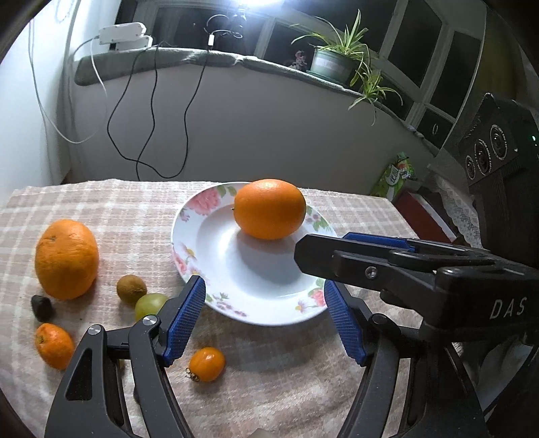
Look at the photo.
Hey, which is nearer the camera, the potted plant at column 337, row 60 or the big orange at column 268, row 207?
The big orange
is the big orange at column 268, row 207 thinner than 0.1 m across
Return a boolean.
True
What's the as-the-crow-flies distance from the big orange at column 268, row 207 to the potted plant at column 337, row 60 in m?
About 0.592 m
